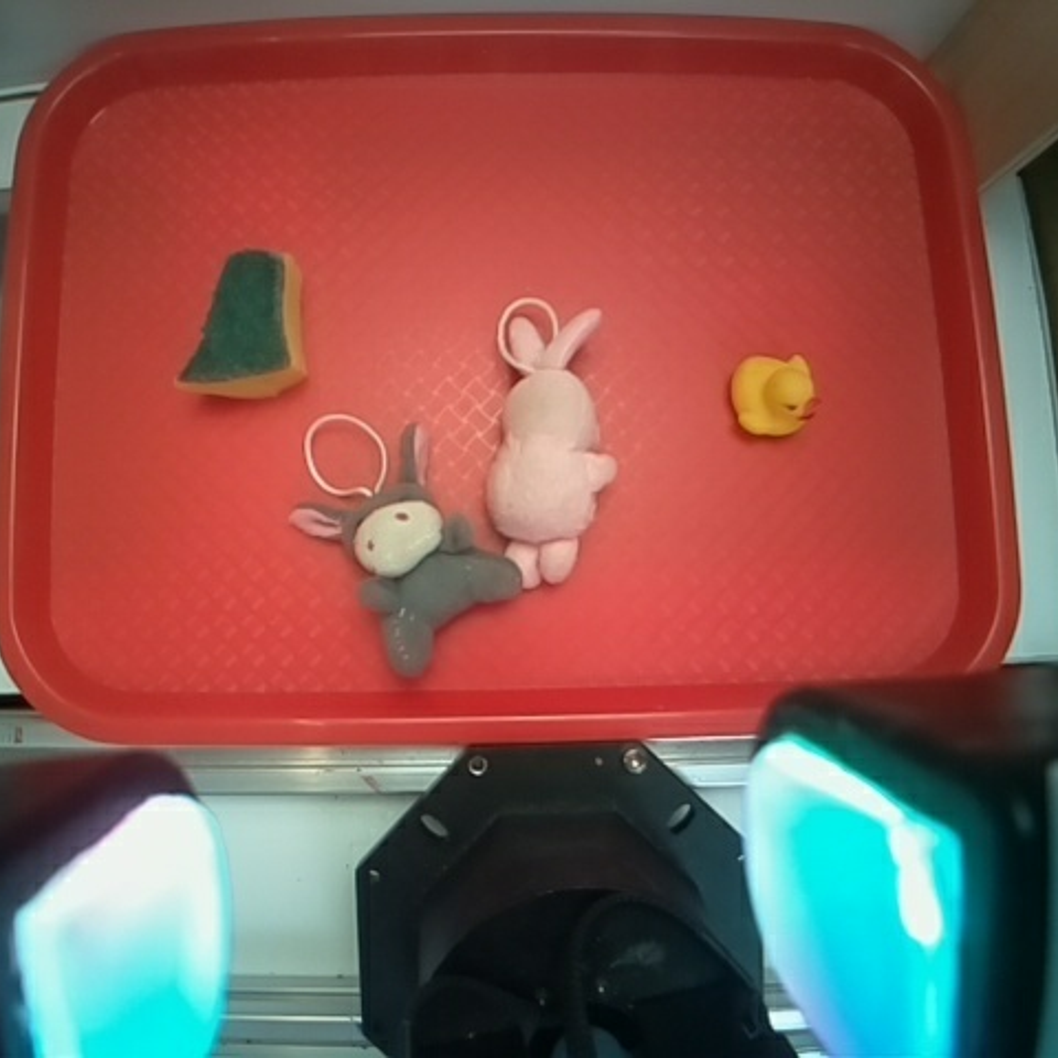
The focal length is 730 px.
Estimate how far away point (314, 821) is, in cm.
28.2
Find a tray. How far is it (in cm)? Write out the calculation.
Pixel: (748, 133)
Edges: (1, 381), (1001, 381)
Apparent size = 1001 − 1 = 1000 px
Actual size ≈ 40.2 cm
Distance = focal length × actual size / apparent size = 730 × 40.2 / 1000 = 29.3 cm
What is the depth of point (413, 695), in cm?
28.2
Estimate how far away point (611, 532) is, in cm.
29.1
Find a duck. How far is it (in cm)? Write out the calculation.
Pixel: (772, 397)
Edges: (730, 396), (814, 396)
Apparent size = 814 − 730 = 84 px
Actual size ≈ 3.2 cm
Distance = focal length × actual size / apparent size = 730 × 3.2 / 84 = 27.8 cm
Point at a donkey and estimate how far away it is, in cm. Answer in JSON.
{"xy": [408, 556], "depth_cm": 27.1}
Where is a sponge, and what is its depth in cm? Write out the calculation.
Pixel: (250, 325)
Edges: (233, 398), (289, 257)
Apparent size = √((289 − 233)² + (398 − 257)²) = 152 px
Actual size ≈ 5.8 cm
Distance = focal length × actual size / apparent size = 730 × 5.8 / 152 = 27.9 cm
